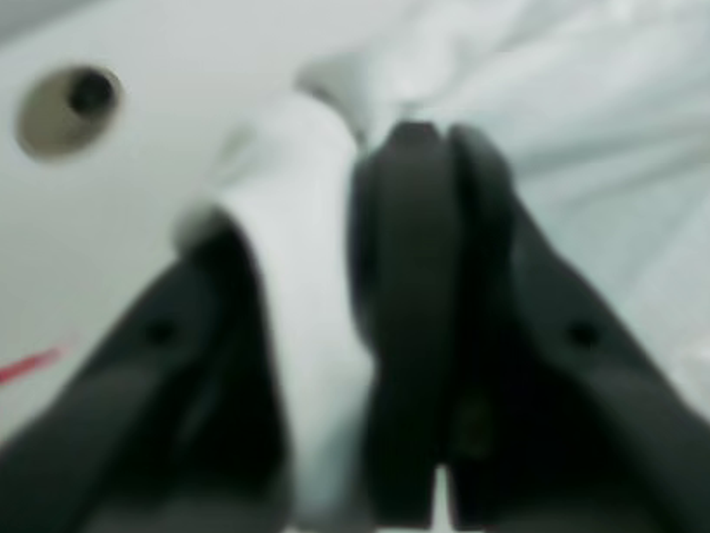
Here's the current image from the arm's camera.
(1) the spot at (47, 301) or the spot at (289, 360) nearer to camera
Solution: the spot at (289, 360)
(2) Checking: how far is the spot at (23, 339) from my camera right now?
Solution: roughly 49.0 cm
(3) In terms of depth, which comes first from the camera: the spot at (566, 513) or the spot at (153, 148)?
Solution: the spot at (566, 513)
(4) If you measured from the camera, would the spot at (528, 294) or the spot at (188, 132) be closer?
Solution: the spot at (528, 294)
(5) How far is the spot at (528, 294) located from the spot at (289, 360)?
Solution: roughly 2.5 cm
